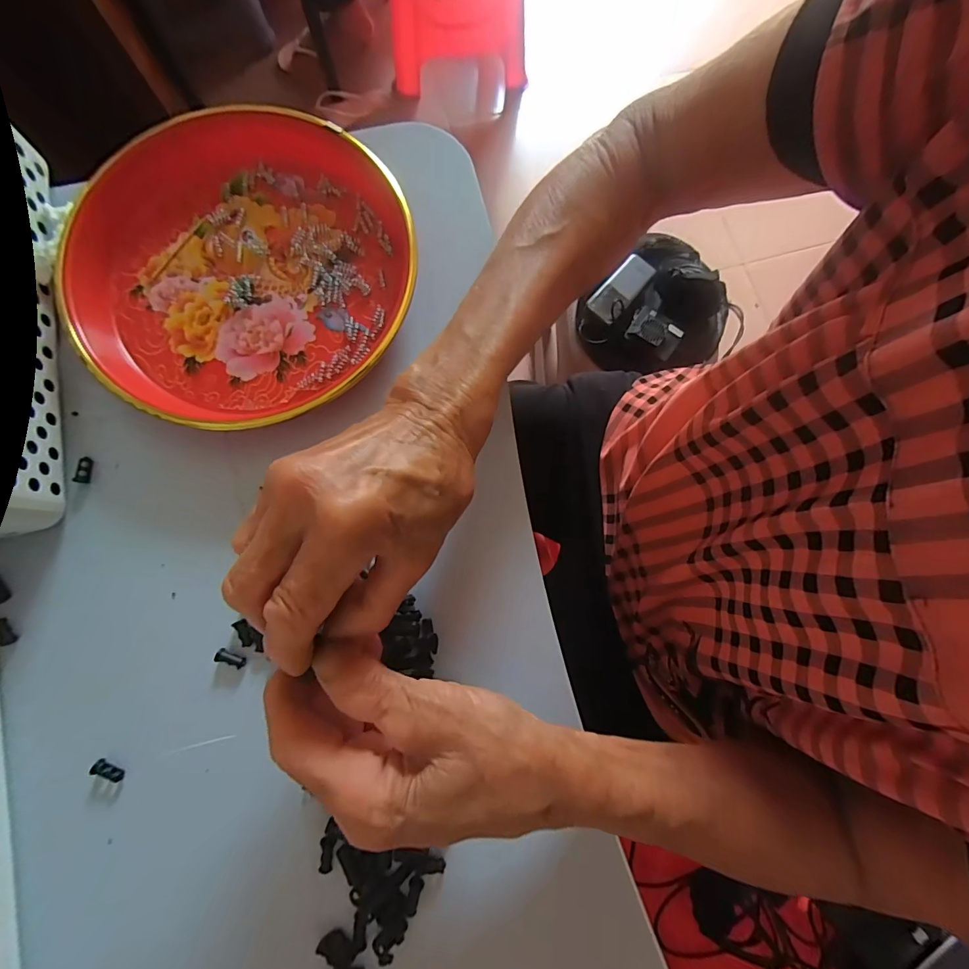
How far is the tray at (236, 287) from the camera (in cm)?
29.5
